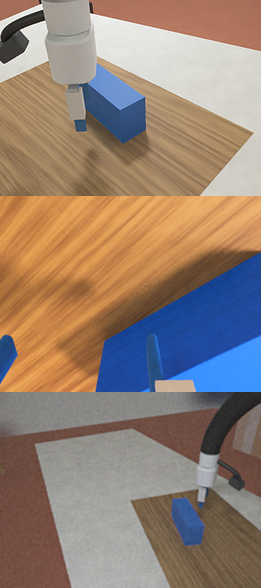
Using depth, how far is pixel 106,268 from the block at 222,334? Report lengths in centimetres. 10 centimeters.
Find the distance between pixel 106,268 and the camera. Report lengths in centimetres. 19 centimeters.
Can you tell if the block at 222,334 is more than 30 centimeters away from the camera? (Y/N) N.
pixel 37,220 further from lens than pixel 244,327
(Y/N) Y.
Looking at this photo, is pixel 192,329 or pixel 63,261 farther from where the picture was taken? Pixel 63,261.
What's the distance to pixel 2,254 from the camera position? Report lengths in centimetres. 19 centimeters.
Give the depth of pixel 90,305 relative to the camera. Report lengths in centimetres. 21 centimeters.
